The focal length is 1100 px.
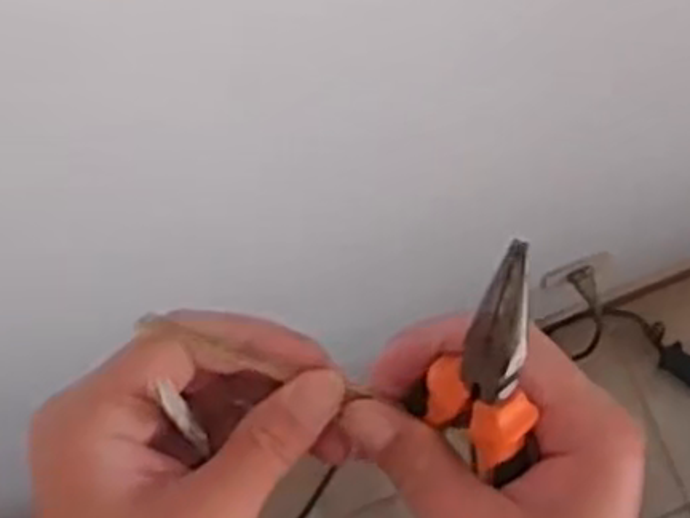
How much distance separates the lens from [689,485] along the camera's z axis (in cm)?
159.8

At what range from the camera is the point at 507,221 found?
129.6 centimetres

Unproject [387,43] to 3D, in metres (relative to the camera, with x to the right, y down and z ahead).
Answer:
(0.045, -0.229, 1.178)

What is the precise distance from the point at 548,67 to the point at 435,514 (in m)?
0.945

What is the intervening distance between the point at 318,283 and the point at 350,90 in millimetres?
217

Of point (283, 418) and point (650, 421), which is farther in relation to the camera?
point (650, 421)

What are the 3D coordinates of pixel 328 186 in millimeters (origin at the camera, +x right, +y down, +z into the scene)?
(-16, -78, 1194)

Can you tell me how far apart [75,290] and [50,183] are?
24.6cm

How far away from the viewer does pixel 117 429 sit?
0.383 m

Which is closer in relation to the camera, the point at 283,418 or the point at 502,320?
the point at 502,320

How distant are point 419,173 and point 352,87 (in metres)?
0.132

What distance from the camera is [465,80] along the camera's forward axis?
4.028ft

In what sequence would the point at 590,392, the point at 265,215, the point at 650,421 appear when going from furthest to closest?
the point at 650,421 → the point at 265,215 → the point at 590,392

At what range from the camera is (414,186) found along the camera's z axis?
1.246 metres

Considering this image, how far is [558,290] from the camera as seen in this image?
4.299 feet

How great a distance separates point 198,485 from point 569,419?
124mm

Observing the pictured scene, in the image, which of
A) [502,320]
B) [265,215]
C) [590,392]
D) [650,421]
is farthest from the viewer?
[650,421]

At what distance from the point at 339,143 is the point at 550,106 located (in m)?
0.260

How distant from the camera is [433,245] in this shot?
1.276 metres

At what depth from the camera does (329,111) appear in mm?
1178

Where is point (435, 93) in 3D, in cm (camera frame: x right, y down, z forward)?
(10.0, -18.4, 122.3)

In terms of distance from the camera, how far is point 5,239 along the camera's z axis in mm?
1355

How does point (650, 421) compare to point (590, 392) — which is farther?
point (650, 421)
